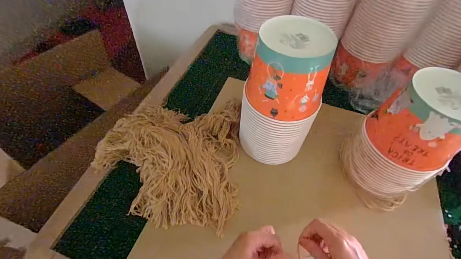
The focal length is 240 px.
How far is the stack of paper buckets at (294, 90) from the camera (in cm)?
49.6
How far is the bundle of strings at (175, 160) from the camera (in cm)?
55.4
